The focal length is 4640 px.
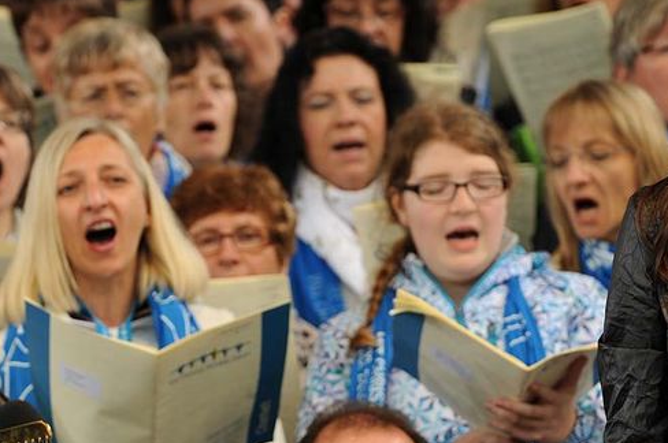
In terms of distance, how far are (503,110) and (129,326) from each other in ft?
14.4

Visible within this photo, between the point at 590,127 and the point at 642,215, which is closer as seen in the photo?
the point at 642,215

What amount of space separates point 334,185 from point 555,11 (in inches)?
100

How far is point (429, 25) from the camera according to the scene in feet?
53.2

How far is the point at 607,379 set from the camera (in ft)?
24.0

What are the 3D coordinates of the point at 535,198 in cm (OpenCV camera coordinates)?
(59, -7, 1359)

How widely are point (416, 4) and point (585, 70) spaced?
1211 mm

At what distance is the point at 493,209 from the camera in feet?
38.3

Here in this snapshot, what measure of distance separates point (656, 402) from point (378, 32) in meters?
8.87

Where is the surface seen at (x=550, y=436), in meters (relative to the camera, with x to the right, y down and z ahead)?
(0.49, 0.49, 10.46)

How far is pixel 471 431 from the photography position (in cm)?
1074

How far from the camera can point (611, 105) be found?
1275cm

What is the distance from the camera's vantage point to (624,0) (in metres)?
14.7

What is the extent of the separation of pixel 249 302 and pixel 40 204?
82cm

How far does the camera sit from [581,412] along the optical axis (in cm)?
1078

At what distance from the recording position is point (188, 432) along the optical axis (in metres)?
10.3

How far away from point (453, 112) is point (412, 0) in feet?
13.0

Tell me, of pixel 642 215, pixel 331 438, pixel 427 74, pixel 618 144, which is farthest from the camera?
pixel 427 74

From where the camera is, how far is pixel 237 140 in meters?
15.5

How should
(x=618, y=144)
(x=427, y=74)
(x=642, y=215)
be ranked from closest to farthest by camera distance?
1. (x=642, y=215)
2. (x=618, y=144)
3. (x=427, y=74)

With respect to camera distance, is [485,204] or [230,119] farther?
[230,119]

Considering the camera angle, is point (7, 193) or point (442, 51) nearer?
point (7, 193)

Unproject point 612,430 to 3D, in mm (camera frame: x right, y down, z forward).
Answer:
(438, 328, 7292)
